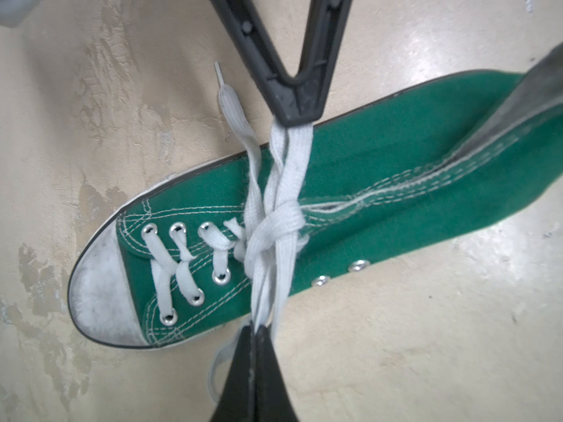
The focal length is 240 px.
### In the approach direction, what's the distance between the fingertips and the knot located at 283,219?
1.6 centimeters

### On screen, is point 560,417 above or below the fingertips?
below

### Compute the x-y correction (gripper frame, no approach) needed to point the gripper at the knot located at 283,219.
1.1 centimeters to the right, 4.2 centimeters up

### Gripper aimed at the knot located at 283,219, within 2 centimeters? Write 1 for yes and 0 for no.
0

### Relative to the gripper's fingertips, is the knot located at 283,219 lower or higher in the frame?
higher

